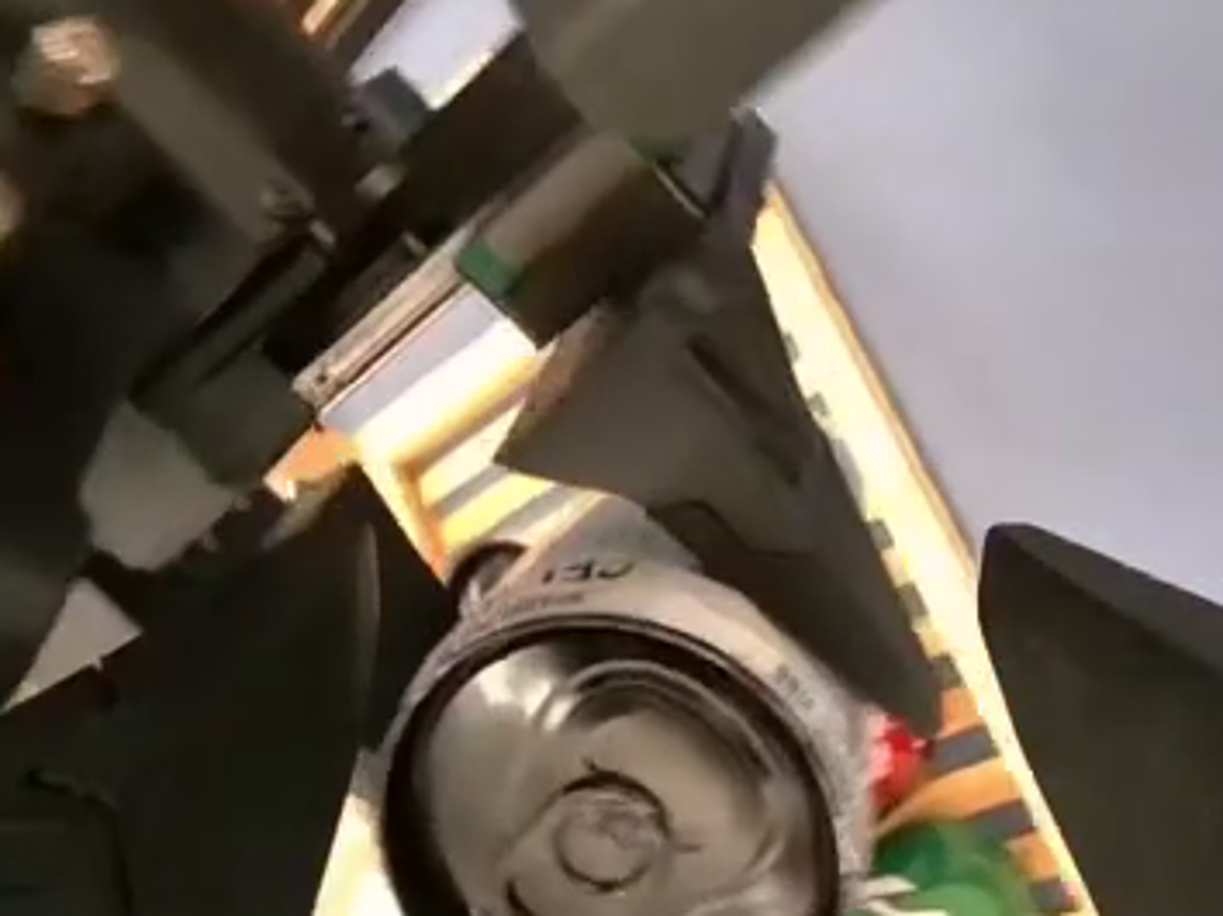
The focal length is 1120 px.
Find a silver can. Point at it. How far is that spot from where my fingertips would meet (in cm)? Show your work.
Where the fingertips would meet: pixel (676, 577), depth ≈ 11.0 cm
Silver can: pixel (627, 748), depth ≈ 12.3 cm
Forward = object depth - fingertip depth = 12.3 - 11.0 = 1.3 cm
Right of the fingertips ≈ -0.4 cm
Down from the fingertips ≈ 2.1 cm
Total distance = √(forward² + right² + down²) = √(1.3² + (-0.4)² + 2.1²) = 2.5 cm
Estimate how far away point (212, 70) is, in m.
0.116
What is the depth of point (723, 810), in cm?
12.0
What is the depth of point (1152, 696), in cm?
7.9
